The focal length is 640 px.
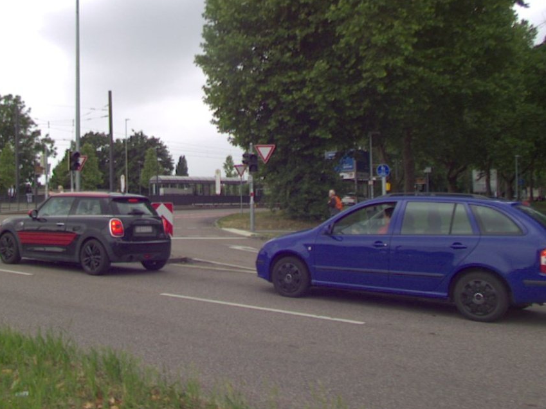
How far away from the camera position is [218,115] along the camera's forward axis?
33117 millimetres

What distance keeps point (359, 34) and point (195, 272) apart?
16.9 m

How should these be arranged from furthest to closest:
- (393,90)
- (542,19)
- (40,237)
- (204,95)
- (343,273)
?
(204,95), (393,90), (542,19), (40,237), (343,273)

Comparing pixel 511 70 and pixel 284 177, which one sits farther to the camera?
pixel 511 70

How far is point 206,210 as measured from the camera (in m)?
56.4

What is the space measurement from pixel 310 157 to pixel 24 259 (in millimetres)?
21945

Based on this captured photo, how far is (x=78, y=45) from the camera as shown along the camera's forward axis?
97.5 ft

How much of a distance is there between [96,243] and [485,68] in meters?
33.7

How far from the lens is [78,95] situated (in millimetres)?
29610

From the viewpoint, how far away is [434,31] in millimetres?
31393

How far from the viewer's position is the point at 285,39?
28766mm

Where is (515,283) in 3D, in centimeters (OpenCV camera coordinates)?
(260, 83, 763)

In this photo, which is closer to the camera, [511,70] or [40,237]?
[40,237]

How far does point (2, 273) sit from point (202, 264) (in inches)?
173

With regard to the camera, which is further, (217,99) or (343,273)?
(217,99)

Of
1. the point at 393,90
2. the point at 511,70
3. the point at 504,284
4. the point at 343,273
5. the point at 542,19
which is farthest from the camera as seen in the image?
the point at 511,70

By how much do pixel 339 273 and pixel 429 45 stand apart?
954 inches

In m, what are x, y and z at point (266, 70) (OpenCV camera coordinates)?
(-0.34, -5.90, 28.99)

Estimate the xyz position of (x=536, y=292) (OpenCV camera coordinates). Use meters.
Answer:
(2.78, 0.91, 7.52)

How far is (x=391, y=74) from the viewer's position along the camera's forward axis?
1190 inches

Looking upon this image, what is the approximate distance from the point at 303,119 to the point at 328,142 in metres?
1.59

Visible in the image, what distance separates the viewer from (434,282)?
8.00 m

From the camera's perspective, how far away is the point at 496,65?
131ft
